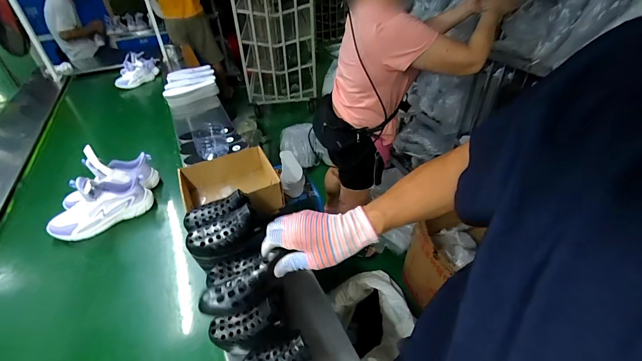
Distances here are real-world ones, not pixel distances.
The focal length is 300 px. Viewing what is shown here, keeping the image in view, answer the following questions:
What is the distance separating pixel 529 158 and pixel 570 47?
90.5 cm

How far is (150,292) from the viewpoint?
0.748 m

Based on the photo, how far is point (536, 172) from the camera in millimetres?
238

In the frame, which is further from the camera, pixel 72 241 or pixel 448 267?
pixel 448 267

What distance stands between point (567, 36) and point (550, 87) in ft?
2.965

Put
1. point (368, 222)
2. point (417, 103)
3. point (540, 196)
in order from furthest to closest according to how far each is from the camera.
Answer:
point (417, 103) > point (368, 222) > point (540, 196)

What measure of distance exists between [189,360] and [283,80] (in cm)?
247.6

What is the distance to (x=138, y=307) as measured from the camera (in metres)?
0.724

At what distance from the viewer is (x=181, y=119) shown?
1.523 meters

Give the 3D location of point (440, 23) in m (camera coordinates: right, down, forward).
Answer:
(0.402, -0.536, 1.035)

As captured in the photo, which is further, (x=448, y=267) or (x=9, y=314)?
(x=448, y=267)

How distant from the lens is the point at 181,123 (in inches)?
60.54

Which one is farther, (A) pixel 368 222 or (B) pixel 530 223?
(A) pixel 368 222

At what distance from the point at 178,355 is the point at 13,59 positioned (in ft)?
7.964

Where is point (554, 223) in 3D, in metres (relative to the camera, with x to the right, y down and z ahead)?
(0.166, 0.030, 0.224)

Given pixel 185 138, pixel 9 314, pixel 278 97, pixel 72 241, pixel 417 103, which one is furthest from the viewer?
pixel 278 97

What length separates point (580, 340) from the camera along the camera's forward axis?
0.621 ft

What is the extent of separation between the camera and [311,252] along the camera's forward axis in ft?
1.377

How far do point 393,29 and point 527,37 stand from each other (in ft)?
1.706

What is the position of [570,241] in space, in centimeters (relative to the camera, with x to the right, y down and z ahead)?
(16.7, 4.0, 21.1)

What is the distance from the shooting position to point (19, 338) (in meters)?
0.662

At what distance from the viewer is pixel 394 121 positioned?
3.646ft

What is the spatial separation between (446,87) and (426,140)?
361 millimetres
